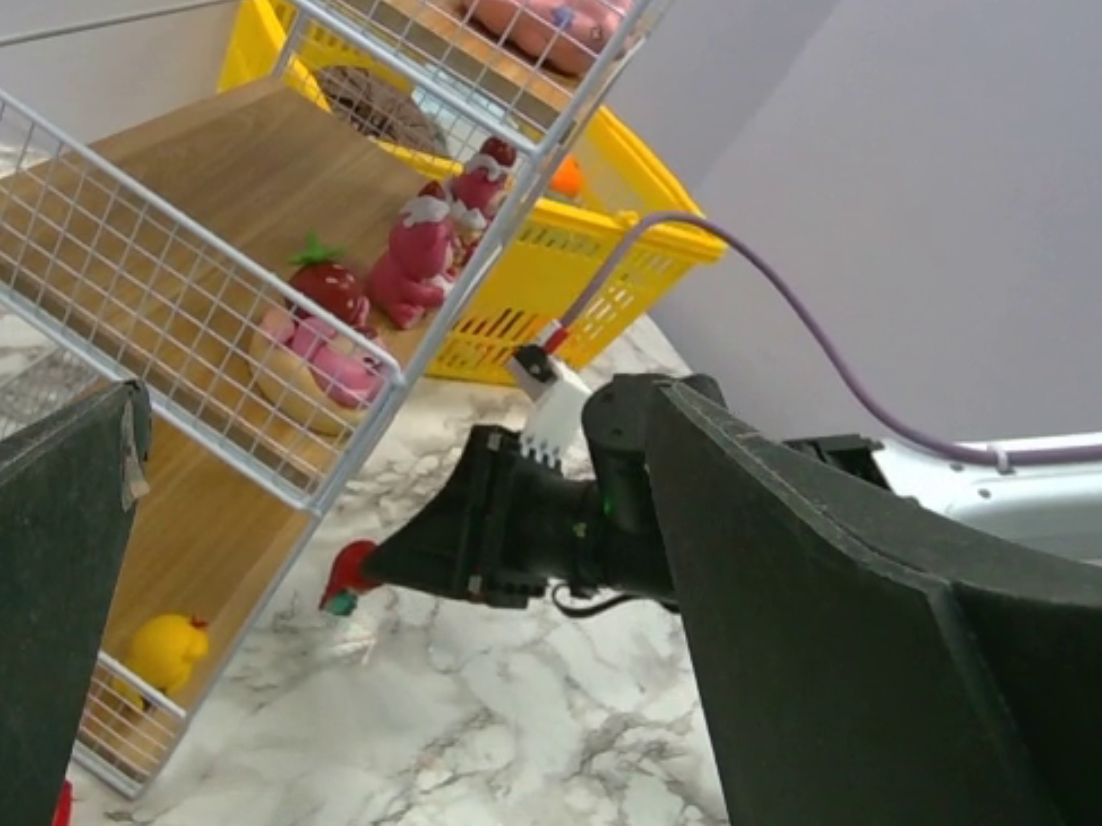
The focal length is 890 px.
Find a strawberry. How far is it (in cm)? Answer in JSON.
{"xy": [322, 277], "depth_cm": 35.3}
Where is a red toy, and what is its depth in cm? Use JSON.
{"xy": [408, 284], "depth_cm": 43.6}
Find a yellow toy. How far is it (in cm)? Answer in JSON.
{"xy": [170, 643], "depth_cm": 45.7}
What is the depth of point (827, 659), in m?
0.08
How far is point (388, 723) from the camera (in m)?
0.56
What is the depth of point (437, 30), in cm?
25.9
